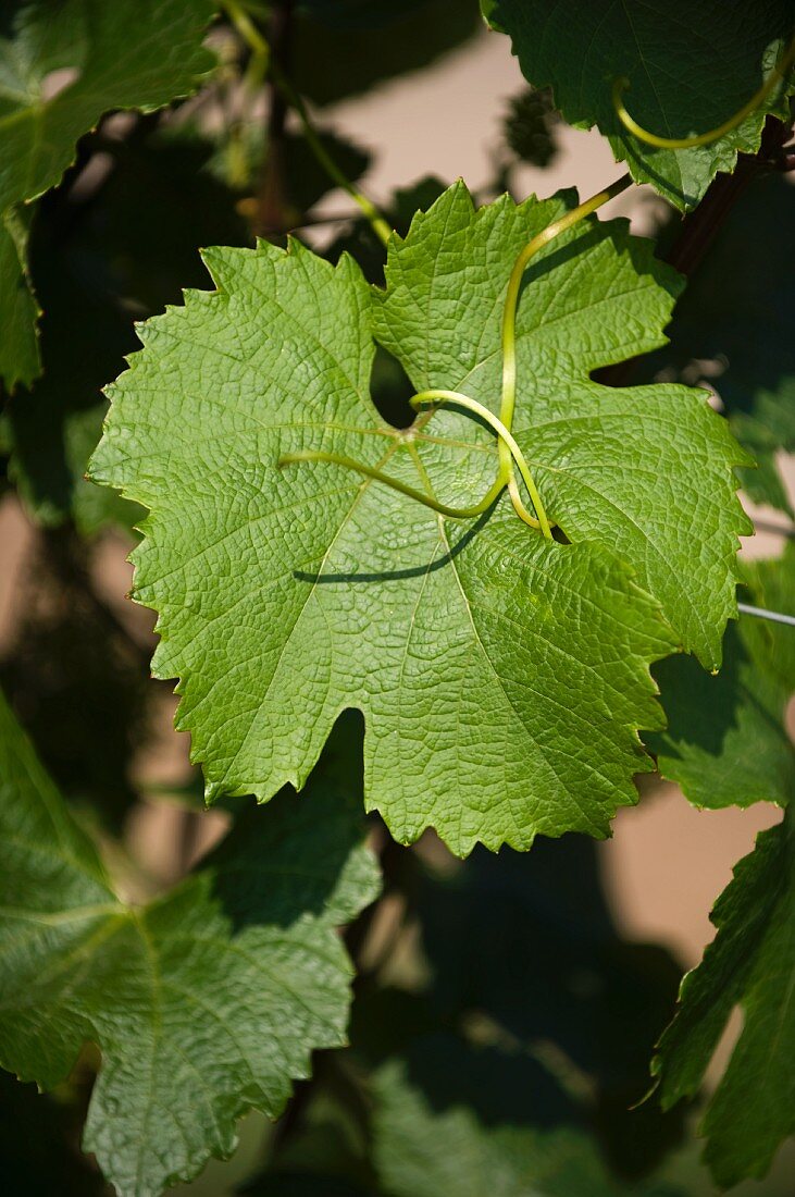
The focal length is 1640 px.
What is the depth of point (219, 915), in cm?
41.1
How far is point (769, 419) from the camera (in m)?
0.436
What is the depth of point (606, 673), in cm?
34.0
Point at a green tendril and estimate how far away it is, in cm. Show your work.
Pixel: (509, 325)
Edge pixels: (517, 509), (624, 175)
Span in the image = √((624 - 517)² + (509 - 175)²) = 351 px
Physical span ≈ 7.6 cm
Depth = focal length × physical span / span in the image = 1640 × 7.6 / 351 = 35.5 cm
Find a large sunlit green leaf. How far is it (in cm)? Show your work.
Pixel: (412, 582)
Edge pixels: (202, 295), (642, 768)
Span in the image = √((642 - 202)² + (768 - 295)²) = 646 px
Physical span ≈ 13.9 cm
Depth = focal length × physical span / span in the image = 1640 × 13.9 / 646 = 35.3 cm
